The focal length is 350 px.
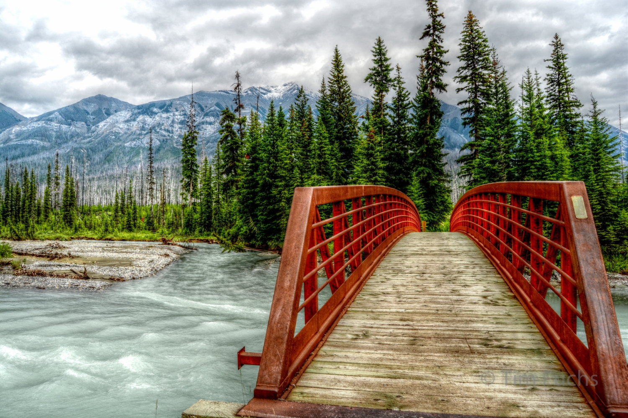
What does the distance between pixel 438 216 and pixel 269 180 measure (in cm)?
1488

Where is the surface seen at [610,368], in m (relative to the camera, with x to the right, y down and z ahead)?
(1.93, 1.04, 2.26)

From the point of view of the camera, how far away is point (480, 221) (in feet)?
37.5

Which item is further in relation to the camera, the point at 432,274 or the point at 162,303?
the point at 162,303

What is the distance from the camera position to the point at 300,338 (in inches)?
119

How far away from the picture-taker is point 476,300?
4.62 meters

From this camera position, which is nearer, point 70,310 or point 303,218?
point 303,218

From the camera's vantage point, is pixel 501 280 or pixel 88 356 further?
pixel 88 356

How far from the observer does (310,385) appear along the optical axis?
2578mm

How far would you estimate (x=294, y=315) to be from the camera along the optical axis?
2680 mm

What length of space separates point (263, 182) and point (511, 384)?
2533 centimetres

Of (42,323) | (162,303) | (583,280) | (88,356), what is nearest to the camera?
(583,280)

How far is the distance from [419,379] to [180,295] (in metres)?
11.9

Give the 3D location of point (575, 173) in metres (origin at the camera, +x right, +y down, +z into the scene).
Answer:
(20.33, -2.75, 26.91)

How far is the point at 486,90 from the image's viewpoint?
27.5 metres

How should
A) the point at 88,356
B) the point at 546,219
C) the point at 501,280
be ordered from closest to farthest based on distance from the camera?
the point at 546,219 → the point at 501,280 → the point at 88,356

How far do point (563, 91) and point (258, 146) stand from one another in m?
30.3

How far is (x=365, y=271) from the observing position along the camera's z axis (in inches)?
241

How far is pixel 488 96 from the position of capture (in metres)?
27.3

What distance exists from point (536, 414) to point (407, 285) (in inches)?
130

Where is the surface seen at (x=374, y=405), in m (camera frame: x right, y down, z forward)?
(0.40, 1.31, 2.31)

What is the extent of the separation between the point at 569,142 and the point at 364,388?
132 ft

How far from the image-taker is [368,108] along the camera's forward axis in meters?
36.3
